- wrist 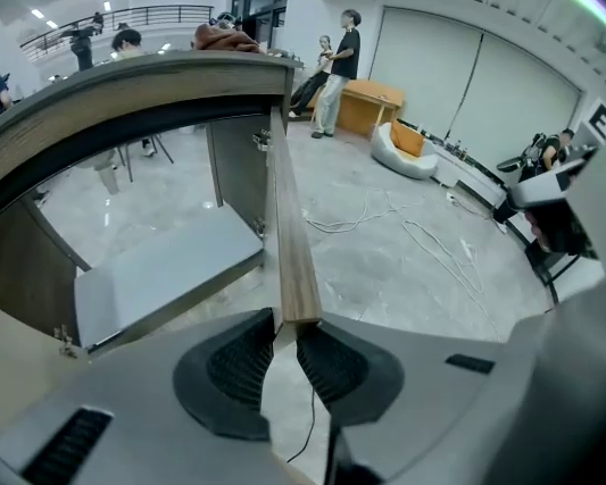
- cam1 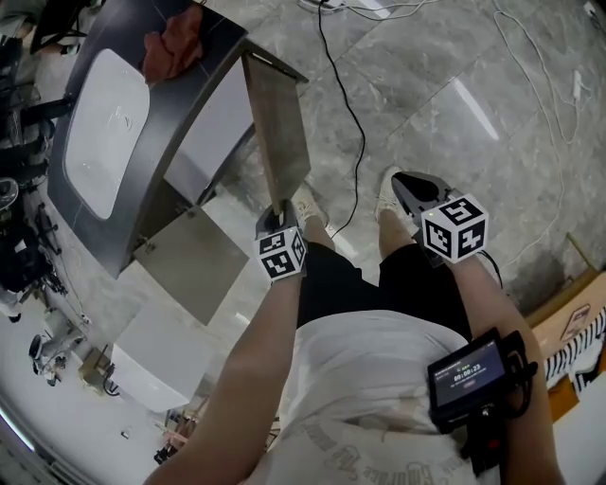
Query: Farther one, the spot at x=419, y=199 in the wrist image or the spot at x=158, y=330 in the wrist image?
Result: The spot at x=419, y=199 in the wrist image, it's more distant.
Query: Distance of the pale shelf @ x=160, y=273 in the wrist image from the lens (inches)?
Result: It's about 18.0 inches away.
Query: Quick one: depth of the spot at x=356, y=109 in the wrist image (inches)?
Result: 98.0 inches from the camera.
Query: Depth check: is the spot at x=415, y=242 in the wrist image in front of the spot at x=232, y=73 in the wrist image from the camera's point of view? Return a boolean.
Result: False
